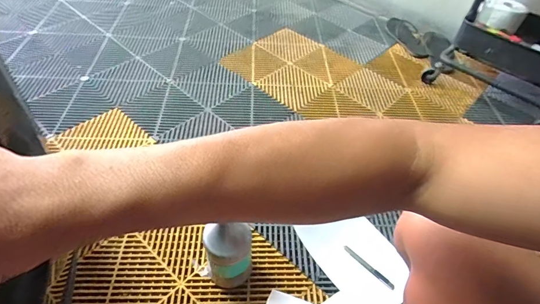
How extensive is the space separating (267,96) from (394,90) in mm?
456

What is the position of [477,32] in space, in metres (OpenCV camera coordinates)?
(0.639, -0.367, 1.048)

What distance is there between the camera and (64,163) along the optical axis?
20.3 cm

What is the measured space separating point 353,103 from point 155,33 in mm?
820

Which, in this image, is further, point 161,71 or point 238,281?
point 161,71

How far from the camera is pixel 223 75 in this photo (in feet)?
4.109

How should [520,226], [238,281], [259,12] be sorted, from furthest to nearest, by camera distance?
[259,12]
[238,281]
[520,226]

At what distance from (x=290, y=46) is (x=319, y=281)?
0.994 metres

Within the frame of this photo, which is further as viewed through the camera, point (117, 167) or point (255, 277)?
point (255, 277)

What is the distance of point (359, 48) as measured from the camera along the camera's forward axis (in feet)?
4.734

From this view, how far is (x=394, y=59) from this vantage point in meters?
1.359

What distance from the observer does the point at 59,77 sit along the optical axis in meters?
1.177

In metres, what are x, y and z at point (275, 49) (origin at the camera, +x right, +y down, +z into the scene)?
(0.022, -0.415, 1.406)

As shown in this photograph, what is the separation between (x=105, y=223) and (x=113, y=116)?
943 millimetres

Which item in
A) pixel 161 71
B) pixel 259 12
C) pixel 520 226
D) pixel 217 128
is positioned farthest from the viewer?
pixel 259 12

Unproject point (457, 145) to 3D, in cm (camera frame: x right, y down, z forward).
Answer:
(12.9, -0.5, 23.3)

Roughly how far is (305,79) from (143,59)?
58.9cm

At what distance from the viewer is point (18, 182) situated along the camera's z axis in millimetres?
187

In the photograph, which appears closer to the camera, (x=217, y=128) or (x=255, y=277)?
(x=255, y=277)

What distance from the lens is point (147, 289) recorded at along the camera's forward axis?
71.5 centimetres

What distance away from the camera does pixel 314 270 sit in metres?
0.757

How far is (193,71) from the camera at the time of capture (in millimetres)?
1242

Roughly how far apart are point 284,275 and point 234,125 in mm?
515
